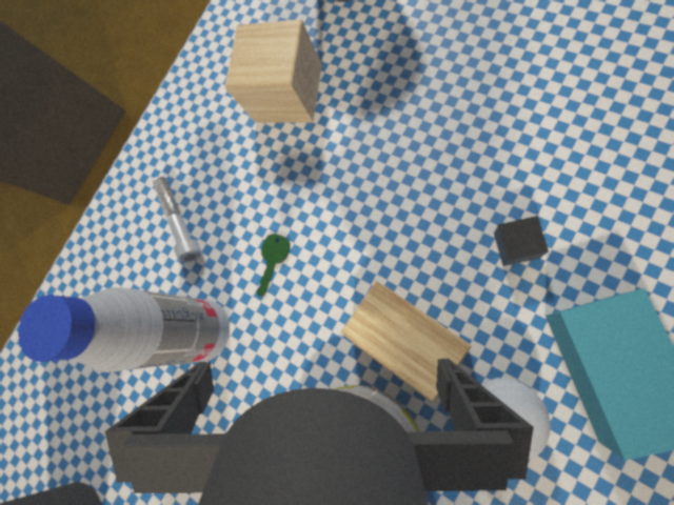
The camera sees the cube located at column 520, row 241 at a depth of 23 centimeters.
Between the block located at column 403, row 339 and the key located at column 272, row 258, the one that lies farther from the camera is the key.
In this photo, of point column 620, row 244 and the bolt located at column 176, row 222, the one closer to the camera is point column 620, row 244.
